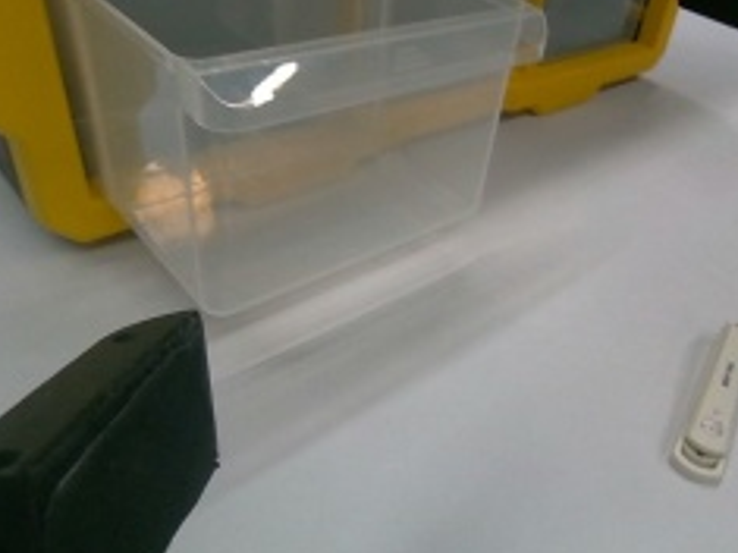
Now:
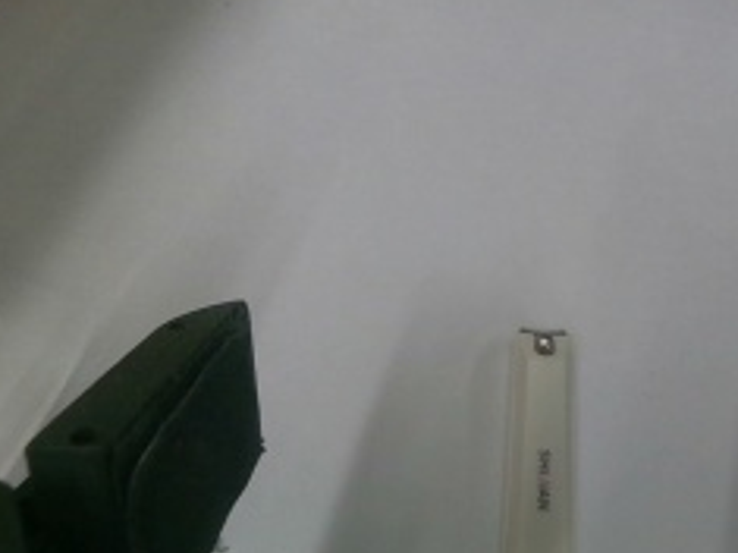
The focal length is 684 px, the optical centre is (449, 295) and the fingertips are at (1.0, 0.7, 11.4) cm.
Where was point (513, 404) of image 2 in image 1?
[716, 347]
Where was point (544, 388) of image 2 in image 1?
out of view
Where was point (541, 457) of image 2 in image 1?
[729, 365]
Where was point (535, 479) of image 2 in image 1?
[723, 372]
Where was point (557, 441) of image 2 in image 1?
out of view
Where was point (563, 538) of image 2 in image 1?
[734, 403]
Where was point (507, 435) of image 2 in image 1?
[707, 358]
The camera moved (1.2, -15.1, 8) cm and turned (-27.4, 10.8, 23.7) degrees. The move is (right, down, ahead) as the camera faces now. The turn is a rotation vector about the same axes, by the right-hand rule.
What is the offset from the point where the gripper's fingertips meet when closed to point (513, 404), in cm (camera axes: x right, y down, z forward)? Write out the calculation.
Same point in image 1: (716, 347)
Lens distortion: small
Without the rotation = (716, 347) rotated by (27.4, -10.8, -23.7) degrees = (527, -78)
Parallax in y = -78 − 404 = -482 px
Pixels from centre = -78 − 295 = -373 px
Depth = (focal length × move down − pixels from centre × move ahead) / parallax = (684 × (-15.1) − (-373) × 8) / (-482) = (-10328.4 − (-2984)) / (-482) = -7344.4 / (-482) = 15.2 cm
Right of the camera = (x − centre x) × depth / focal length = (513 − 449) × 15.2 / 684 = 1.4 cm
Down from the camera = (y − centre y) × depth / focal length = (404 − 295) × 15.2 / 684 = 2.4 cm
From the fingertips = (right, down, depth) − fingertips = (1.4, 2.4, 15.2) − (1.0, 0.7, 11.4) = (0.4, 1.7, 3.8) cm
Between the fingers? no
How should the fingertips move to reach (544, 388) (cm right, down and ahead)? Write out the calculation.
Same point in image 1: out of view, so can't triangulate
Depth by eye ≈ 15.0 cm
Right of the camera = (x − centre x) × depth / focal length = (544 − 449) × 15.0 / 684 = 2.1 cm
Down from the camera = (y − centre y) × depth / focal length = (388 − 295) × 15.0 / 684 = 2.0 cm
From the fingertips = (right, down, depth) − fingertips = (2.1, 2.0, 15.0) − (1.0, 0.7, 11.4) = (1.1, 1.3, 3.6) cm
Between the fingers? no
